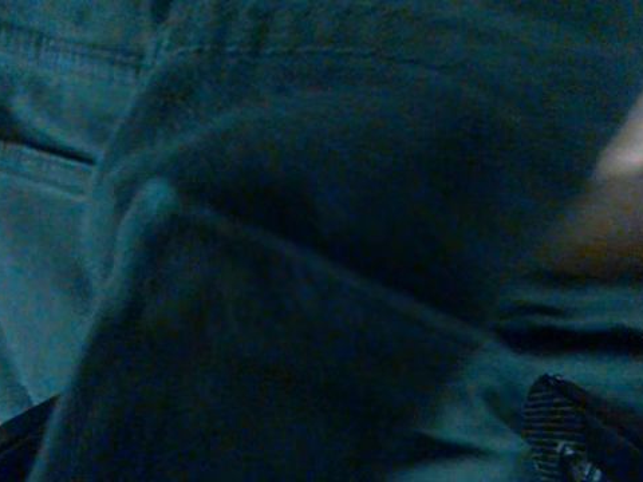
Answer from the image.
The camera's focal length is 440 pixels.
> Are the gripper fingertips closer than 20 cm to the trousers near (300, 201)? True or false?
true
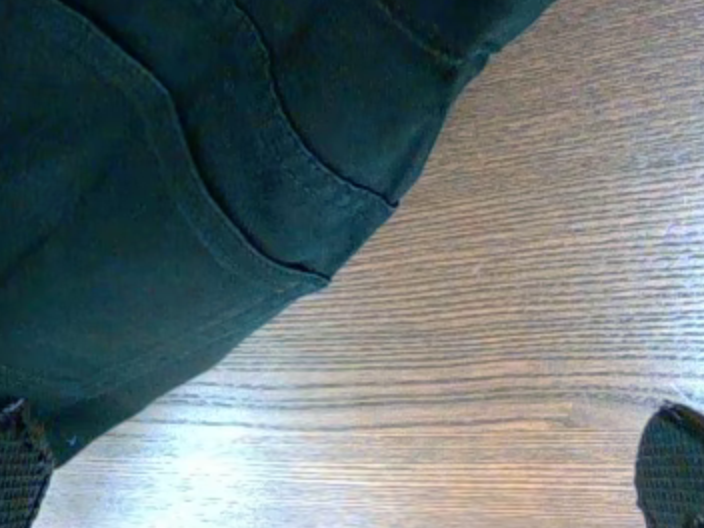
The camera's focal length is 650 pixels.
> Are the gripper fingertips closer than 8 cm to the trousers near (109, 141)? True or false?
false
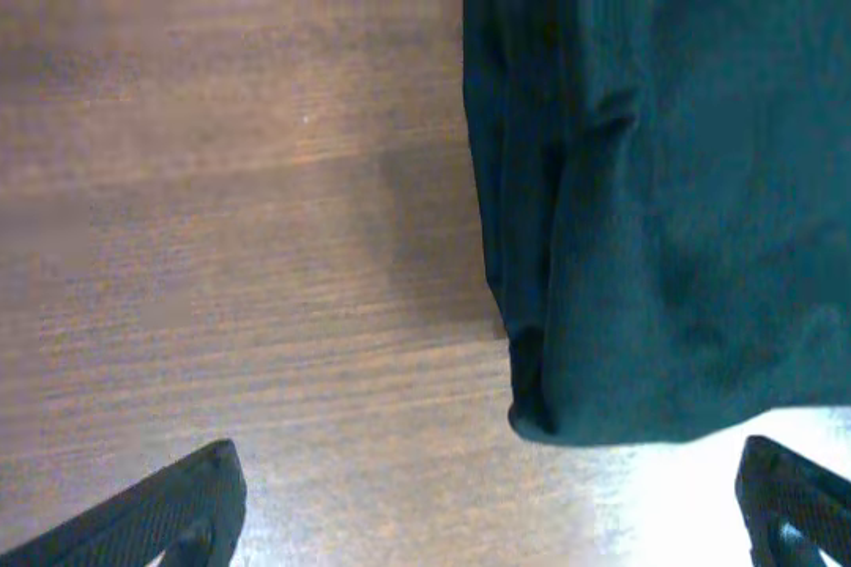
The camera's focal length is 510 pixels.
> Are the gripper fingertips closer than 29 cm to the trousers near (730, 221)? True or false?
true
